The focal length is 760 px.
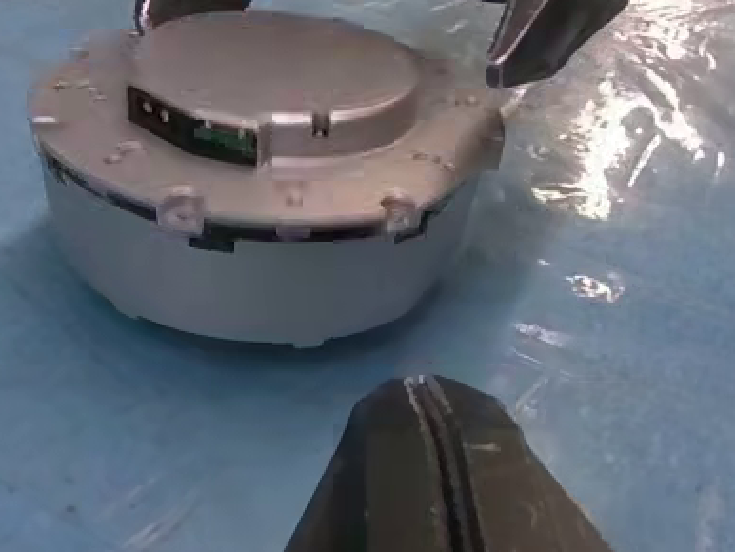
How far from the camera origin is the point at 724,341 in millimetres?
186

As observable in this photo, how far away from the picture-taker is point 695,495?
0.146 metres

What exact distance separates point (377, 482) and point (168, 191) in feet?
0.235

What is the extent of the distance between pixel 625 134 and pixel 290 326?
6.82 inches

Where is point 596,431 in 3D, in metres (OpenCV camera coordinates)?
(0.048, 0.033, 0.156)

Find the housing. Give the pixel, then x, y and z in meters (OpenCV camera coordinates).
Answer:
(258, 238), at (-0.018, -0.006, 0.124)

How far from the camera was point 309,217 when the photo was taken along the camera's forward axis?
12.3 centimetres

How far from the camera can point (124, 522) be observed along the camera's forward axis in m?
0.122

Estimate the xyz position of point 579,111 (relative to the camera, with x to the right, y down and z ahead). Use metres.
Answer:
(0.075, -0.058, 0.272)

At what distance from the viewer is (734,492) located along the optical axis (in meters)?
0.148

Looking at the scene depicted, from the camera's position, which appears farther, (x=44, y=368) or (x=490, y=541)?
(x=44, y=368)

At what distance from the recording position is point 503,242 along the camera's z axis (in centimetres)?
20.3

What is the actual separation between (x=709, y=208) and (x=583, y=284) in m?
0.070

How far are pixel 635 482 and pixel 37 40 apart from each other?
234 millimetres

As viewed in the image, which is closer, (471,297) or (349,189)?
(349,189)

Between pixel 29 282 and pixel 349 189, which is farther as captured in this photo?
pixel 29 282

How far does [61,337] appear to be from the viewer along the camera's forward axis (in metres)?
0.151

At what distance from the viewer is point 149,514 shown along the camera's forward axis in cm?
12.4
